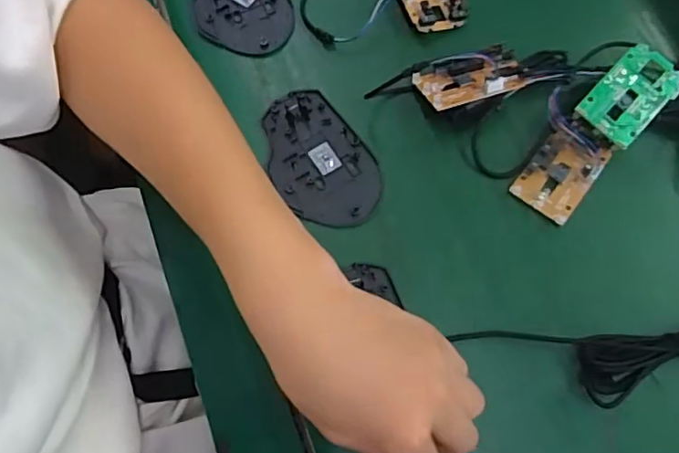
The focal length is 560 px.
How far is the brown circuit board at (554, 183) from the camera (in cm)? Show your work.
Edge pixels: (602, 143), (548, 220)
Actual size ≈ 6.7 cm
Size in the image = √((602 - 548)² + (220 - 143)²) = 94 px
Depth = focal length · actual size / size in the image = 560 · 6.7 / 94 = 39.9 cm
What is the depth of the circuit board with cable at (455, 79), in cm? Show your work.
Edge pixels: (365, 98), (566, 54)
Actual size ≈ 15.1 cm
Size in the image = √((566 - 365)² + (98 - 54)²) = 206 px
Depth = focal length · actual size / size in the image = 560 · 15.1 / 206 = 41.0 cm
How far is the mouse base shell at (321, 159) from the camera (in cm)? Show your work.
Edge pixels: (271, 105), (366, 221)
Actual size ≈ 10.9 cm
Size in the image = √((366 - 271)² + (221 - 105)²) = 150 px
Depth = focal length · actual size / size in the image = 560 · 10.9 / 150 = 40.7 cm
